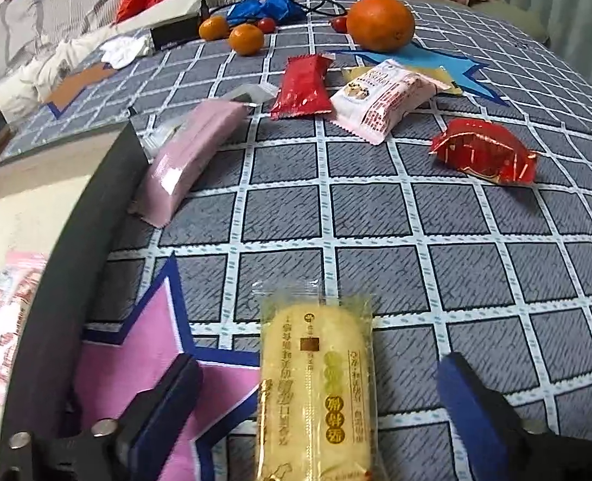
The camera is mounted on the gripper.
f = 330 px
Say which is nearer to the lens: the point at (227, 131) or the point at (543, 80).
The point at (227, 131)
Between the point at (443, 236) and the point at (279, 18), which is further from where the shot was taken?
The point at (279, 18)
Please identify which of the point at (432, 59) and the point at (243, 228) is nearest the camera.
The point at (243, 228)
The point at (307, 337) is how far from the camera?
4.2 in
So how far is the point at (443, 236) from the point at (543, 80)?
12.5 in
